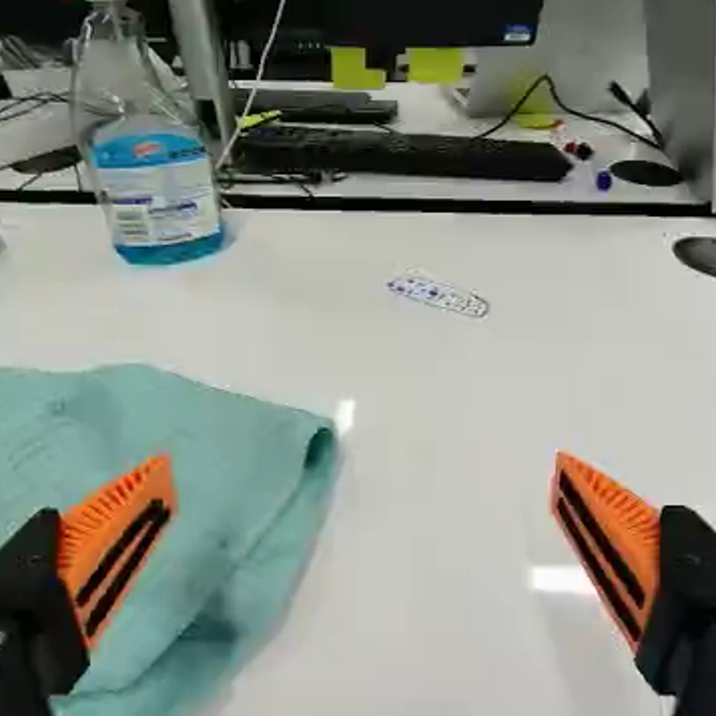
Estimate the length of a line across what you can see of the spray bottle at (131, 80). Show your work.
Real span ≈ 7.6 cm
Opposite edges: (73, 98), (167, 69)
Span in pixels = √((167 - 73)² + (98 - 69)²) = 98 px
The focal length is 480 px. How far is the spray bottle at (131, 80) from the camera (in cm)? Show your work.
Depth = focal length × real span / span in pixels = 480 × 7.6 / 98 = 37.2 cm
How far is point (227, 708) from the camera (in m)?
0.19
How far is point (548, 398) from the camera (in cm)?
33.3
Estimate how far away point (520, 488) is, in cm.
27.4
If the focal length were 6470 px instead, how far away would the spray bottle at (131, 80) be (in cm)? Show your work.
Depth = focal length × real span / span in pixels = 6470 × 7.6 / 98 = 501.8 cm
